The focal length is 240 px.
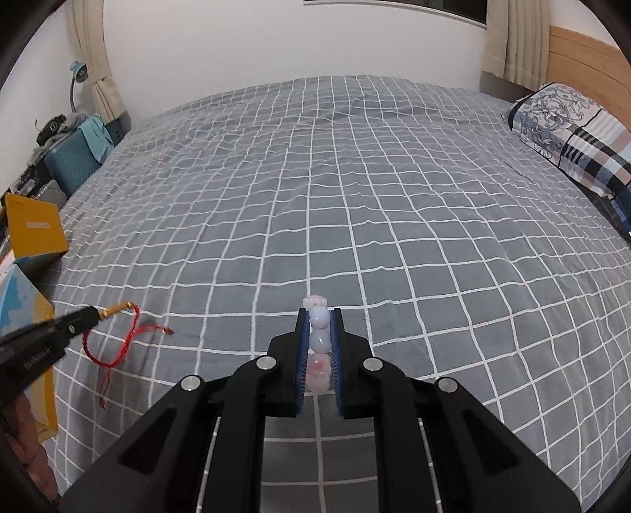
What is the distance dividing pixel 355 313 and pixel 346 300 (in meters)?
0.01

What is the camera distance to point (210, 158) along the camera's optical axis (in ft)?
1.67

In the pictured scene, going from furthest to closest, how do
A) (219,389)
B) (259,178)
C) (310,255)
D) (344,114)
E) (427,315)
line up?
1. (344,114)
2. (259,178)
3. (310,255)
4. (427,315)
5. (219,389)

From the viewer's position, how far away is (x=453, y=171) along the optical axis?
1.263 ft

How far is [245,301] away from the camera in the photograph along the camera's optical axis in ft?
0.72

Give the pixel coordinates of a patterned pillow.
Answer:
(576,134)

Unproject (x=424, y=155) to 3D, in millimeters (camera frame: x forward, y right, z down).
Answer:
(433, 208, -206)

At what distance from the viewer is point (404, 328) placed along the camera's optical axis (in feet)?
0.63

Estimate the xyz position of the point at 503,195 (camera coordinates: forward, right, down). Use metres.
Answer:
(0.317, 0.307, -0.105)

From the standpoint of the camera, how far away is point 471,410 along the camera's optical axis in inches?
1.81

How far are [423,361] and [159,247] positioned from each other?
0.34 meters

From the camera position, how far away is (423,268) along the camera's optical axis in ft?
0.76

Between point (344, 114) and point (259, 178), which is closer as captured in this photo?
point (259, 178)

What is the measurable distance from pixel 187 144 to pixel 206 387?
2.513 feet

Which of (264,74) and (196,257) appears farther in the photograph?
(264,74)

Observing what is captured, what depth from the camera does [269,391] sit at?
0.06 meters

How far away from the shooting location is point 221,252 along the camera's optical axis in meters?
0.27

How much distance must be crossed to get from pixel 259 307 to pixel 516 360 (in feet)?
0.82

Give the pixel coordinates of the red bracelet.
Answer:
(112, 347)
